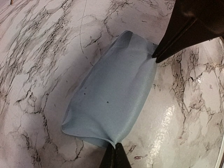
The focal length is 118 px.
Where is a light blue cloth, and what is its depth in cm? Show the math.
Pixel: (112, 94)
Endpoints: (86, 76), (143, 105)
Apparent size = √((143 - 86)² + (105 - 76)²) = 64 px
Real size ≈ 6.4 cm
Depth = focal length · real size / apparent size = 118 · 6.4 / 64 = 11.8 cm
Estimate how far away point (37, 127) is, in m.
0.102
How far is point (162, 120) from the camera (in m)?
0.105
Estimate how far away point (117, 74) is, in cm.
12.0
